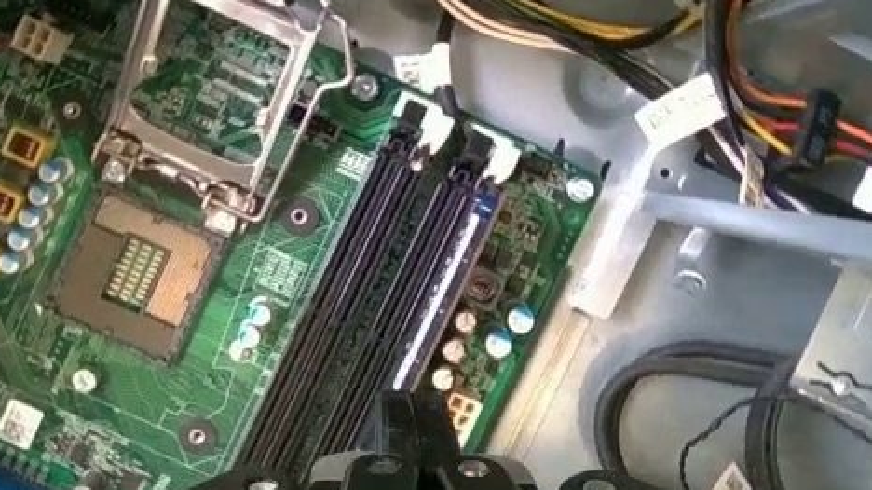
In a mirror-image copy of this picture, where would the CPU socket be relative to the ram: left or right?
right
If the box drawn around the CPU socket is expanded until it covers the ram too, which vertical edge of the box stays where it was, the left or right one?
left
